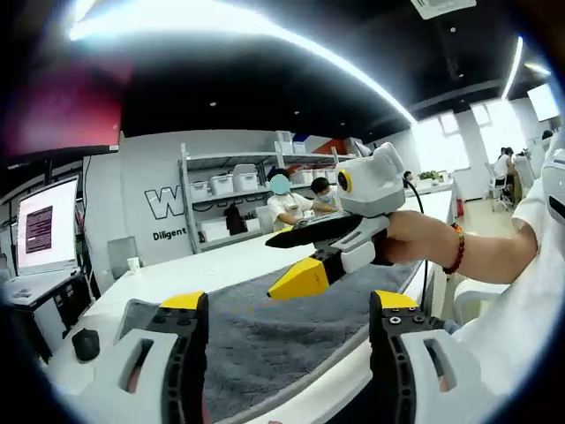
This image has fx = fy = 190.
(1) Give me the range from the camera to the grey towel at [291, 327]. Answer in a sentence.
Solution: The distance between the lens and the grey towel at [291, 327] is 20.7 cm.
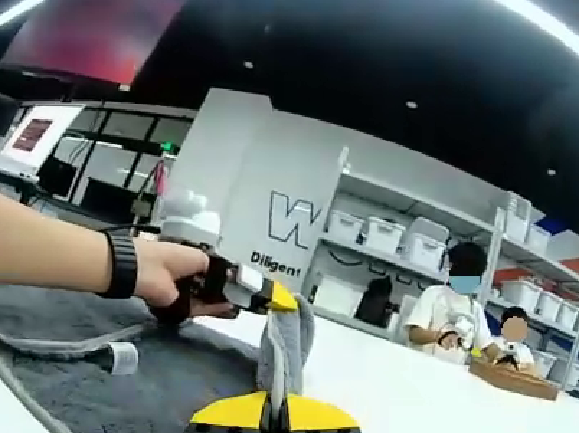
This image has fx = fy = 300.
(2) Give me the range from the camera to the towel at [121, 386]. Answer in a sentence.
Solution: The distance between the lens and the towel at [121, 386] is 16.8 cm.
